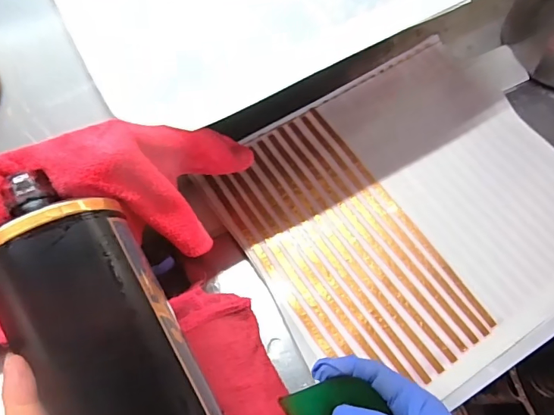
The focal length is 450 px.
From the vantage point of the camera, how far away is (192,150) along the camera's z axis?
30.1cm

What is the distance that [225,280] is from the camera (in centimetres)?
37.4

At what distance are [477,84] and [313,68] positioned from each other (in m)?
0.24

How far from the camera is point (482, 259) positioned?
38.0cm

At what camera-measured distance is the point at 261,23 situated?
330 mm

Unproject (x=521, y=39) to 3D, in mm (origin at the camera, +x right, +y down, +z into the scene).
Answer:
(254, -172, 484)

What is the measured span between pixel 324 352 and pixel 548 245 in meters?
0.22

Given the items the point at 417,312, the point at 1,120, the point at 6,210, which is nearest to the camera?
the point at 6,210

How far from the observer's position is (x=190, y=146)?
11.75 inches

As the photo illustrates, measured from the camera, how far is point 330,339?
0.34 meters

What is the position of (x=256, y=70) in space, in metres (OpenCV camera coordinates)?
(-0.013, -0.089, 0.311)

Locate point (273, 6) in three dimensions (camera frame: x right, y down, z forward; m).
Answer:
(-0.002, -0.141, 0.338)

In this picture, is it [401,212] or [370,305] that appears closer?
[370,305]

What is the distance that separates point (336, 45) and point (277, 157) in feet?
0.42

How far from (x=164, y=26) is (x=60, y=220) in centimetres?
17.0

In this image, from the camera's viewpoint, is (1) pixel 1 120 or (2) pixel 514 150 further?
(2) pixel 514 150

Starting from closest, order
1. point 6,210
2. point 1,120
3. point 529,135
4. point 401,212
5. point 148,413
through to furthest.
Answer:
point 148,413 < point 6,210 < point 1,120 < point 401,212 < point 529,135

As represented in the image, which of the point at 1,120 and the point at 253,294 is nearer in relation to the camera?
the point at 1,120

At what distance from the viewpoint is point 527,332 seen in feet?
1.13

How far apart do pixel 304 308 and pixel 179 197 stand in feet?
0.45

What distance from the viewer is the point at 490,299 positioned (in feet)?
1.19

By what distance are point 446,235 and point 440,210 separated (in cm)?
2.6

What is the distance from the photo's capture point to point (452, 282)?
1.207 ft
